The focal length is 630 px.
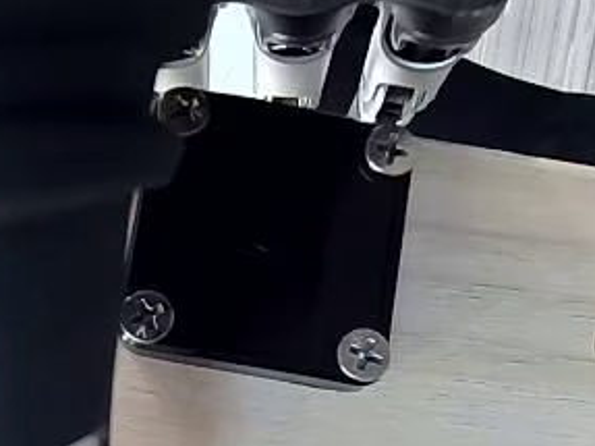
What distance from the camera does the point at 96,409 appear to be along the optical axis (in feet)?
0.19

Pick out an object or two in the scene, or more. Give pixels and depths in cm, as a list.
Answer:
- black plate (264, 245): 11.0 cm

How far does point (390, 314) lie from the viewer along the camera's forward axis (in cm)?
10.9

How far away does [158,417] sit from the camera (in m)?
0.11

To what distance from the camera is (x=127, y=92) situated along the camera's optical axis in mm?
57

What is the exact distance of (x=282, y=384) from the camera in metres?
0.11

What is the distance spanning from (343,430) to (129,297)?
46 mm

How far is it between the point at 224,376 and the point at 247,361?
0.01 meters

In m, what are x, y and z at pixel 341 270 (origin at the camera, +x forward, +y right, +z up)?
(0.110, 0.007, -0.008)

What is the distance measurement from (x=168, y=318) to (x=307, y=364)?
0.99 inches

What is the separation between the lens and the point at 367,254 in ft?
0.37

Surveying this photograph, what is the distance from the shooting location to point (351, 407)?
0.372ft

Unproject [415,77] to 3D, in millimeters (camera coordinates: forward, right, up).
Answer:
(142, 23, 29)

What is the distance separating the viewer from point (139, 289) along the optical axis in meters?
0.11
